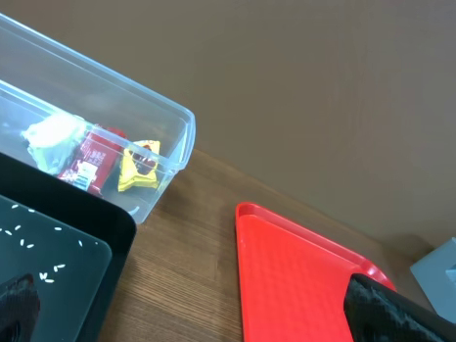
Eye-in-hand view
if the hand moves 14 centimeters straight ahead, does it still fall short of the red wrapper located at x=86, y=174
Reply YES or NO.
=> YES
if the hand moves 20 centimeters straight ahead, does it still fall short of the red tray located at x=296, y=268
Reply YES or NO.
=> YES
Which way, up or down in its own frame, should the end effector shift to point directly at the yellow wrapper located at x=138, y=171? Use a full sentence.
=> In the gripper's frame, the vertical direction toward the yellow wrapper located at x=138, y=171 is down.
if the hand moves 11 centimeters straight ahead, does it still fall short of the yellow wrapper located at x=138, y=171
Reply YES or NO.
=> YES
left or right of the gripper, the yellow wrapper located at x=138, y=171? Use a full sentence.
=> Relative to the end effector, the yellow wrapper located at x=138, y=171 falls on the left.
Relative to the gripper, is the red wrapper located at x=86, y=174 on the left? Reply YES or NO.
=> YES
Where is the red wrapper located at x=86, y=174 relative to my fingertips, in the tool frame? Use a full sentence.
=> Measured from the fingertips in the gripper's own frame, the red wrapper located at x=86, y=174 lies 11.2 centimeters to the left, 7.0 centimeters down and 22.5 centimeters forward.
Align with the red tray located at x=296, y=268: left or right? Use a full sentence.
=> To grasp the red tray located at x=296, y=268, the jaws have to slide right.
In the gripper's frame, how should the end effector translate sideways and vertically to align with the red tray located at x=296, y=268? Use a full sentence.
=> Aligning the claw with the red tray located at x=296, y=268 in gripper coordinates takes 14.6 centimeters to the right and 24.3 centimeters down.
